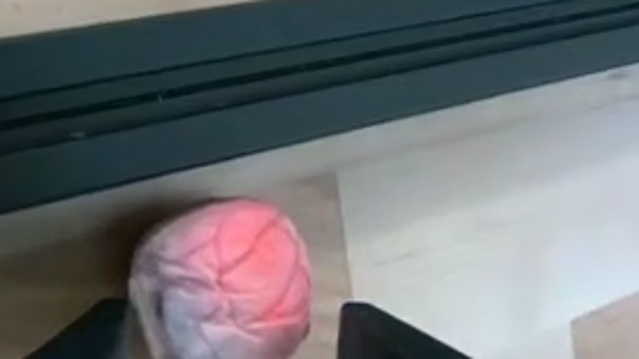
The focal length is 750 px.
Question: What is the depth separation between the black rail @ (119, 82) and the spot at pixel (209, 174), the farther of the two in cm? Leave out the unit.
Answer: 2.8

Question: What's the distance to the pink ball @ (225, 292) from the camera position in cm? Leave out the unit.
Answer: 10.1

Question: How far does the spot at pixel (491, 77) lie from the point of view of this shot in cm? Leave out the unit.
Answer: 12.2

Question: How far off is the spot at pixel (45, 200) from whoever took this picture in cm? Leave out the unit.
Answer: 8.4

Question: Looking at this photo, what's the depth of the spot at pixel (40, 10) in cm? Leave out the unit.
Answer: 10.0

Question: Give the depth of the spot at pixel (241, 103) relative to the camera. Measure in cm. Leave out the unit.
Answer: 9.8

